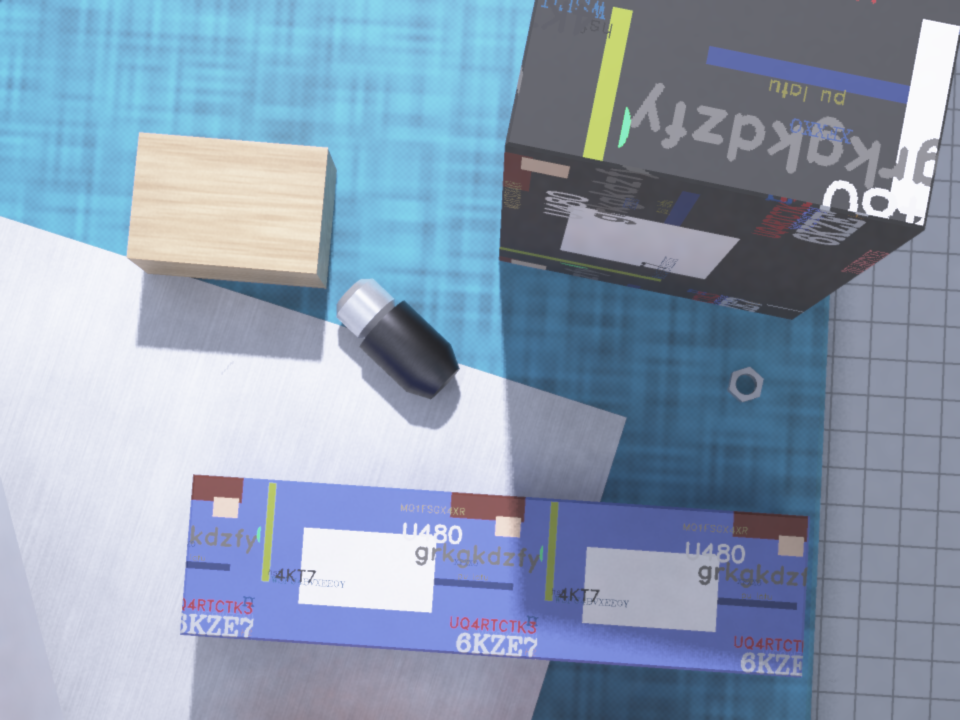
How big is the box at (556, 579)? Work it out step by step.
Physical size ≈ 17.8 cm
Edges: (186, 554), (805, 596)
Apparent size = sqrt((805 - 186)^2 + (596 - 554)^2) = 620 px
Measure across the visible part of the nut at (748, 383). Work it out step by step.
Physical size ≈ 1.1 cm
Edges: (727, 390), (762, 379)
Apparent size = sqrt((762 - 727)^2 + (390 - 379)^2) = 37 px
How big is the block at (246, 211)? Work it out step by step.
Physical size ≈ 6.0 cm
Edges: (132, 202), (332, 218)
Apparent size = sqrt((332 - 132)^2 + (218 - 202)^2) = 201 px
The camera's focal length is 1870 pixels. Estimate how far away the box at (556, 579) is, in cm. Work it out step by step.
Distance = focal length * physical size / apparent size = 1870 * 17.8 / 620 = 53.7 cm
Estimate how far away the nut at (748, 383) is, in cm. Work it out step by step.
Distance = focal length * physical size / apparent size = 1870 * 1.1 / 37 = 55.6 cm
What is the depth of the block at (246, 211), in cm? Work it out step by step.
Distance = focal length * physical size / apparent size = 1870 * 6.0 / 201 = 55.8 cm
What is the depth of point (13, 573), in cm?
55.9
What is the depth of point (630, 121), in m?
0.407
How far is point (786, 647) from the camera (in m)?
0.534
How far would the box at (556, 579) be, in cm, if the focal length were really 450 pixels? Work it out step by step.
Distance = focal length * physical size / apparent size = 450 * 17.8 / 620 = 12.9 cm
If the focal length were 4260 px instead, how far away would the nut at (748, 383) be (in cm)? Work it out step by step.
Distance = focal length * physical size / apparent size = 4260 * 1.1 / 37 = 126.6 cm
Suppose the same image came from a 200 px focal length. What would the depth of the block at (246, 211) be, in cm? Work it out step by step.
Distance = focal length * physical size / apparent size = 200 * 6.0 / 201 = 6.0 cm
